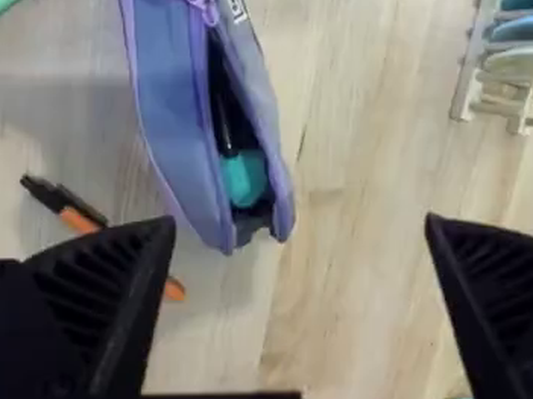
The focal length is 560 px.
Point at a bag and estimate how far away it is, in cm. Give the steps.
Location: (201, 78)
Opposite edges: (135, 95), (264, 68)
Apparent size = √((264 − 135)² + (95 − 68)²) = 132 px
Physical size ≈ 8.0 cm
Distance from the camera = focal length × physical size ÷ apparent size = 560 × 8.0 ÷ 132 = 33.9 cm
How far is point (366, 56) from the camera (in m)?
0.44
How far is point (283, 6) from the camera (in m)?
0.41
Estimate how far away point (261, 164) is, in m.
0.39
